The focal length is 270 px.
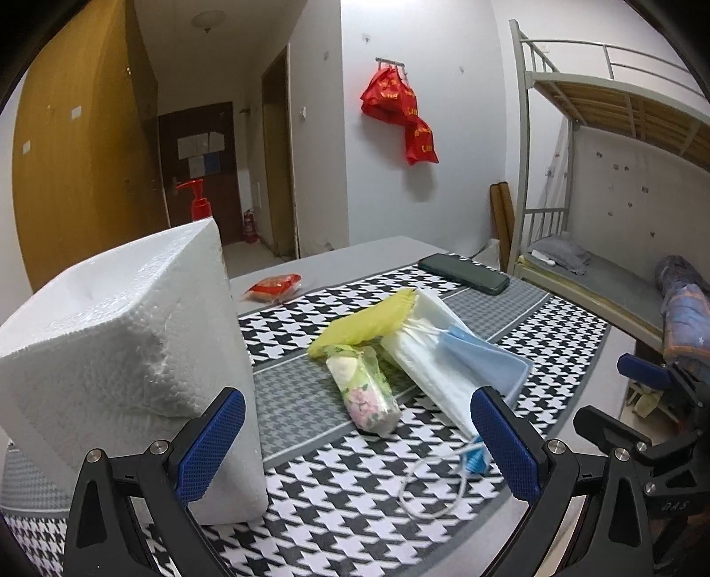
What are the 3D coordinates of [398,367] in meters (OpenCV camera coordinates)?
(0.042, 0.059, 0.271)

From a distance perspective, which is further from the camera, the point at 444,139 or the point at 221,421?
the point at 444,139

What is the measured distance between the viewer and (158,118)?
2145mm

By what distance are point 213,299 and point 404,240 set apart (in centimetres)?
56.0

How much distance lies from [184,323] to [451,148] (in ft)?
6.405

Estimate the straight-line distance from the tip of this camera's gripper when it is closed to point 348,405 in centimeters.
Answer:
9.5

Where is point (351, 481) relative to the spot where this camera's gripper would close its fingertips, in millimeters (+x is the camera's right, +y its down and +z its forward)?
(-4, 89, 38)

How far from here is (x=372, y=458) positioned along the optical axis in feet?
0.608

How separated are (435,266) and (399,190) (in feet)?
3.925

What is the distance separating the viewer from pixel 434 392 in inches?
8.35

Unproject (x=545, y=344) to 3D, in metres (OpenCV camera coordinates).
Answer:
(0.238, 0.045, 0.286)

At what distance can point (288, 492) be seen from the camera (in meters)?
0.160

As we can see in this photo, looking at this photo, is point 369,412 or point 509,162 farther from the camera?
point 509,162

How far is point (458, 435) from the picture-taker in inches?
7.74

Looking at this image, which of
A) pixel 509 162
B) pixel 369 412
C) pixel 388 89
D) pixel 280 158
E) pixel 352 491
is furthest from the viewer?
pixel 280 158

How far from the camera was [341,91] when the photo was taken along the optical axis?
107.3cm

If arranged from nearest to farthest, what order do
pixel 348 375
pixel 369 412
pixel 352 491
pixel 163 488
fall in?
pixel 163 488 < pixel 352 491 < pixel 369 412 < pixel 348 375

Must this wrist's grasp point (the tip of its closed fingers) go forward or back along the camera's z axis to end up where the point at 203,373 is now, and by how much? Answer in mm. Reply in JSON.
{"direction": "back", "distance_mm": 23}

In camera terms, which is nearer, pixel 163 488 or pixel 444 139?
pixel 163 488

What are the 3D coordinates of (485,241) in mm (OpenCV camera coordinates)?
(1119, -587, 2147)

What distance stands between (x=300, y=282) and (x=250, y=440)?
0.963ft

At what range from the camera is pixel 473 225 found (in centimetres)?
197.5

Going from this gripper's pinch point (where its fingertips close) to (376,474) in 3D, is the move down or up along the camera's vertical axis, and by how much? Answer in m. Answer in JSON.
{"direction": "down", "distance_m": 0.085}

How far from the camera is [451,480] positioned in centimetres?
16.2

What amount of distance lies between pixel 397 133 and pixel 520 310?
137.8cm

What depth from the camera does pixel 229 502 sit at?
115mm

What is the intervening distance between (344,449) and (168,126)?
404.0 cm
